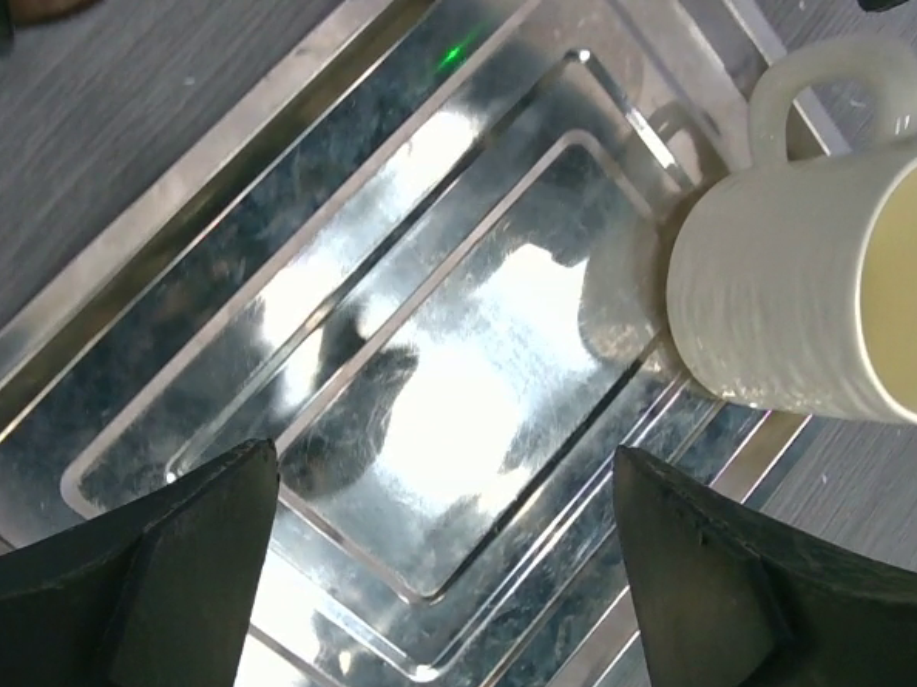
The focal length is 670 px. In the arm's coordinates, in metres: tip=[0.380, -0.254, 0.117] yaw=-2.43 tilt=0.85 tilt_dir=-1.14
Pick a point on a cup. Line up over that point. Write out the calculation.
Cup: pixel (860, 261)
Where the gripper would land: (366, 408)
Gap right in the picture ~ 0.131 m
Gap up in the picture ~ 0.048 m
Picture right, in the arm's axes = (cos(yaw), sin(yaw)) = (cos(-2.43), sin(-2.43)) = (-0.757, -0.653)
Picture up, in the arm's axes = (-sin(yaw), cos(yaw)) = (0.653, -0.757)
Move = gap right * picture right + gap up * picture up = 0.131 * (-0.757, -0.653) + 0.048 * (0.653, -0.757) = (-0.068, -0.122) m
New position = tip + move = (0.380, -0.254) + (-0.068, -0.122) = (0.312, -0.376) m
Distance to move = sqrt((-0.068)**2 + (-0.122)**2) = 0.140 m
Lined up before moving (within 0.02 m)? 0.140 >= 0.02, so no
